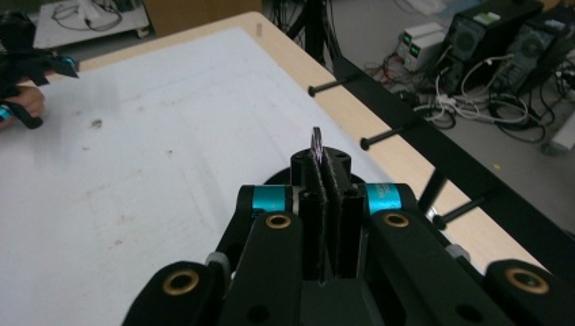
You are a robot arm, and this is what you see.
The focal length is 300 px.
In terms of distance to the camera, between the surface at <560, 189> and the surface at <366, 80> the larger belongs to the surface at <560, 189>.
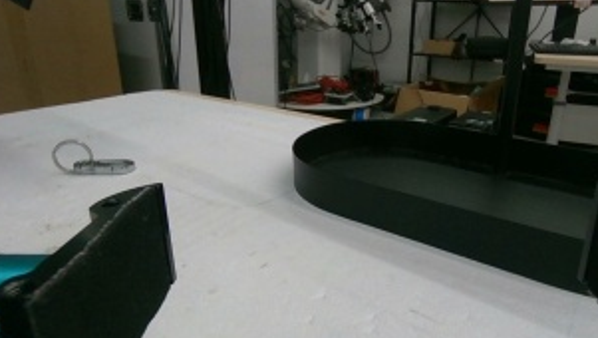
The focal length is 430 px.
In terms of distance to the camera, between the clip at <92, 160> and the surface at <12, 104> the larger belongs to the surface at <12, 104>.
